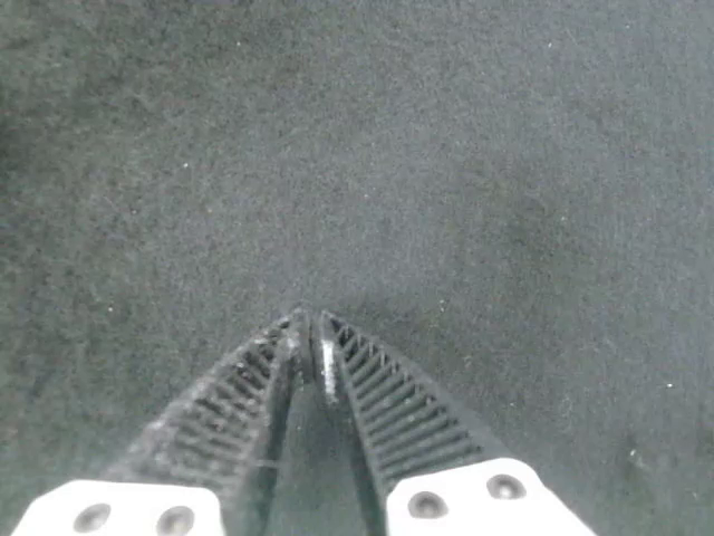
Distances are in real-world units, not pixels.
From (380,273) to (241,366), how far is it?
0.234ft

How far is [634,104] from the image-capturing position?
0.224 m

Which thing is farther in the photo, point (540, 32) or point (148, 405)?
point (540, 32)

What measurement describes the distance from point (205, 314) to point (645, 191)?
0.189m

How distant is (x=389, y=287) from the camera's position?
168mm

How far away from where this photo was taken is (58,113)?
0.457 ft

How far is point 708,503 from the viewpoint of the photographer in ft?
0.674

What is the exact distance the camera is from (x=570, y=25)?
0.217 metres

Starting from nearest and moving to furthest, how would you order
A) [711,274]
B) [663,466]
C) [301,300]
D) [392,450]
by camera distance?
[392,450], [301,300], [663,466], [711,274]

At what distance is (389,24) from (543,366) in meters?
0.136

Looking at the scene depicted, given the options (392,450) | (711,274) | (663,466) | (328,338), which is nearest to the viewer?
(392,450)

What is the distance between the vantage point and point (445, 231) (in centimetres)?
17.9

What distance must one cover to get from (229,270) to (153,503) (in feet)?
0.274

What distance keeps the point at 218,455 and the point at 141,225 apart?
0.080 meters

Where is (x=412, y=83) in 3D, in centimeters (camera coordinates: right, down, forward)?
(2.2, -6.4, 18.3)

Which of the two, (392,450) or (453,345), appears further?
(453,345)

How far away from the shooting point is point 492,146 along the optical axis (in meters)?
0.192

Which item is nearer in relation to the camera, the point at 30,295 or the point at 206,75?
the point at 30,295

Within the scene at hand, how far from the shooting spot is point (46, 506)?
7.2 cm

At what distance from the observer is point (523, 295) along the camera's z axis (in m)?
0.187

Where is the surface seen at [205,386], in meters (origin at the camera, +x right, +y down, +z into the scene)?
(-0.028, 0.025, 0.099)

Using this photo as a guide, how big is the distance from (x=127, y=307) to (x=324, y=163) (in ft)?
0.242

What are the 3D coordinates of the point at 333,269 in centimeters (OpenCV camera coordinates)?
(-0.6, 0.3, 16.1)
